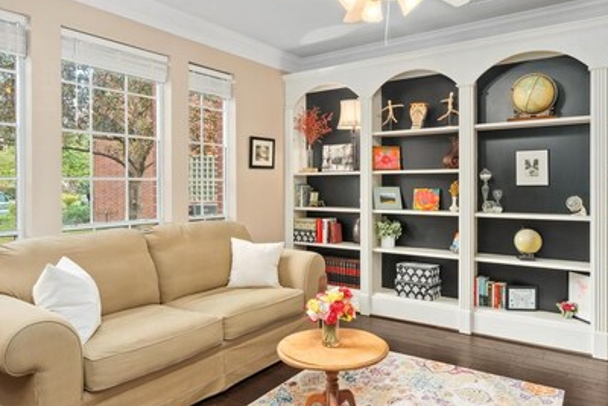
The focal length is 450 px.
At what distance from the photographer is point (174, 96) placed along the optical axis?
3.89 meters

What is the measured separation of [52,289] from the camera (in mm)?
2420

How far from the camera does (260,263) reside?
11.9 feet

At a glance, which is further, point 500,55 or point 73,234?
point 500,55

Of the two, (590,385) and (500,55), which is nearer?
(590,385)

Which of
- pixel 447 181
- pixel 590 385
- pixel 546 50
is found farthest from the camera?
pixel 447 181

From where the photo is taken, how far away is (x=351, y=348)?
245 centimetres

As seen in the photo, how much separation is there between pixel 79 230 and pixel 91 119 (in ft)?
2.75

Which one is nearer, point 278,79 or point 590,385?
point 590,385

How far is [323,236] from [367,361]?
2.65 m

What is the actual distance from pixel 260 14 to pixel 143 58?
1049mm

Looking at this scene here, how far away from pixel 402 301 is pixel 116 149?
2884mm

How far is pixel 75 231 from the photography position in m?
3.38

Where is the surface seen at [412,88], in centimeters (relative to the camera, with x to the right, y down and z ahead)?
(111, -117, 457)

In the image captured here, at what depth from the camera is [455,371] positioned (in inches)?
125

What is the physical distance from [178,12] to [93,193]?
5.45 feet

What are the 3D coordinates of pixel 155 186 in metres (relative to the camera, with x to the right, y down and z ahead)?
(-1.26, -0.15, 3.90)

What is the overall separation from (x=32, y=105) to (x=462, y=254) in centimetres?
349

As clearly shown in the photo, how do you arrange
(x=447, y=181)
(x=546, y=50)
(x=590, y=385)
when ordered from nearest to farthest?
(x=590, y=385), (x=546, y=50), (x=447, y=181)

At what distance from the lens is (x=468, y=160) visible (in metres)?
3.90

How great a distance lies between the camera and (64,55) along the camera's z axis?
10.5ft

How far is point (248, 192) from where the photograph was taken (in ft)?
15.4

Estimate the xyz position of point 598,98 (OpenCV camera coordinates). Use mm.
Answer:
(2213, -793, 3350)
